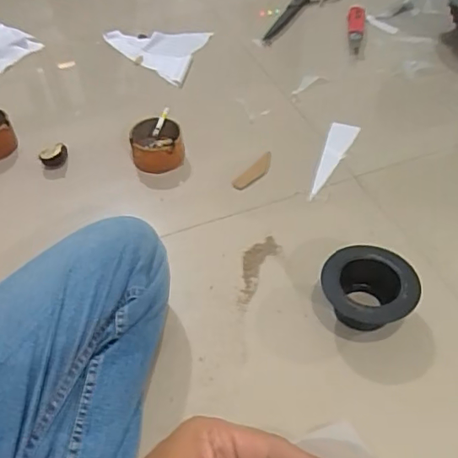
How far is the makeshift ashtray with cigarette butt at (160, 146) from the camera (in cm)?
82.6
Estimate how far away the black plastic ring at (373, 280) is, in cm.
61.2
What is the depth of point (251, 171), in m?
0.800
